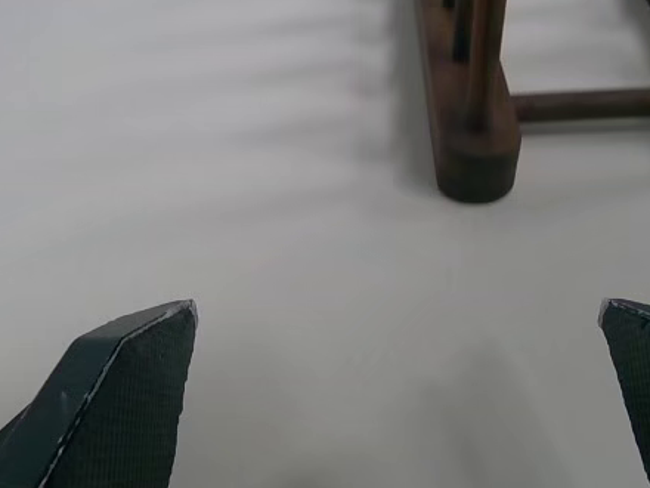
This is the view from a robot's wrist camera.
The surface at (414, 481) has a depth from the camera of 4.4 in.
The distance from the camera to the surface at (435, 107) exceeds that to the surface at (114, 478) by 4.2 in.
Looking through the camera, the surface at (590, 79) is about 8.3 in away.
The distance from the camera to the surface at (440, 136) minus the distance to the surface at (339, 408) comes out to 1.6 in.
